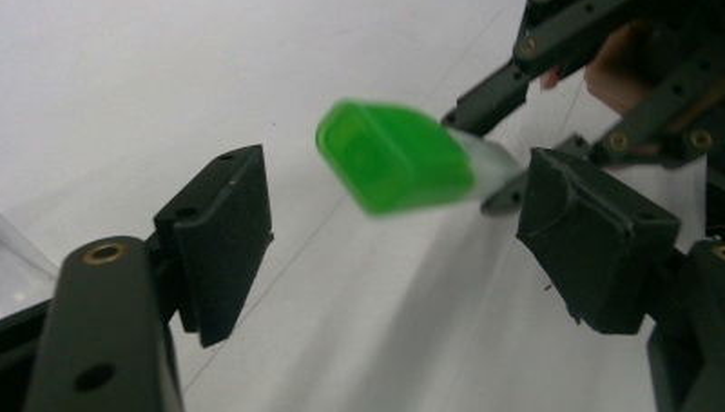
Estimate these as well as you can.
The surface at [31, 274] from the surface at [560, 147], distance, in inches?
I get 8 in.

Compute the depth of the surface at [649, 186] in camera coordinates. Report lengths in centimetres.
27 cm, roughly.

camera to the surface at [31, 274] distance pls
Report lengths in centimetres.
About 17 cm from the camera.

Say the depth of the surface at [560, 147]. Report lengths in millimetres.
Roughly 130 mm from the viewpoint.

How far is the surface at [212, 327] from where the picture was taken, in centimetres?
Depth: 8 cm.

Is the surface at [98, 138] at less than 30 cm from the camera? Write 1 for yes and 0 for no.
1

